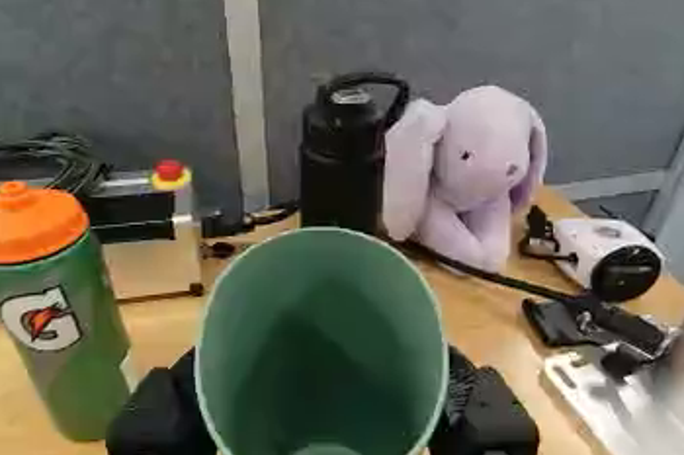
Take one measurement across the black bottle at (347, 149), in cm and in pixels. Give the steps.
Physical size ≈ 6.8 cm
Edge pixels: (301, 139), (383, 158)
Apparent size = √((383 − 301)² + (158 − 139)²) = 84 px
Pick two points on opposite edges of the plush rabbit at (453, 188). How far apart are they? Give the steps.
Physical size ≈ 19.3 cm
Edge pixels: (433, 249), (487, 86)
Apparent size = √((487 − 433)² + (249 − 86)²) = 172 px
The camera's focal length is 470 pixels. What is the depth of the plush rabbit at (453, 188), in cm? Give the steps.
Depth = focal length × physical size / apparent size = 470 × 19.3 / 172 = 52.7 cm
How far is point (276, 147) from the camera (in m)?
0.681
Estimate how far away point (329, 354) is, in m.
0.197
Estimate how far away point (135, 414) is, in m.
0.129
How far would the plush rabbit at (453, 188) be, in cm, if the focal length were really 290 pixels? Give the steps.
Depth = focal length × physical size / apparent size = 290 × 19.3 / 172 = 32.5 cm
